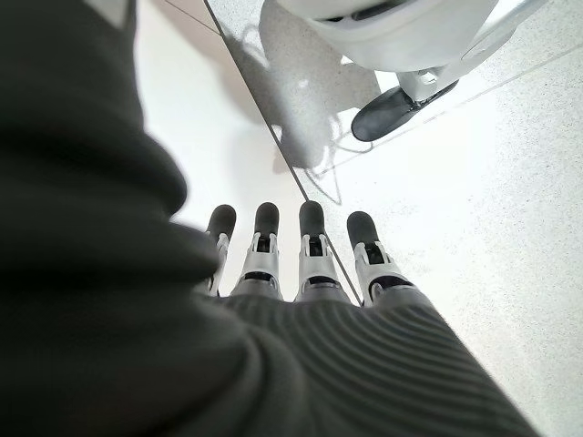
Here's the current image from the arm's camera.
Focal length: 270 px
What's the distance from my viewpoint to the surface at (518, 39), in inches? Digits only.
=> 16.1
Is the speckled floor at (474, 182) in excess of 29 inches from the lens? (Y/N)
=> N
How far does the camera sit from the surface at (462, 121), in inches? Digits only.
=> 18.4
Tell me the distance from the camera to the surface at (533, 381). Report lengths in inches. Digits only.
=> 20.7
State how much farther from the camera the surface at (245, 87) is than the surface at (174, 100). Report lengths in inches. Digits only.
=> 8.2
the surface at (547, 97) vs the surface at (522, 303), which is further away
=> surface at (522, 303)
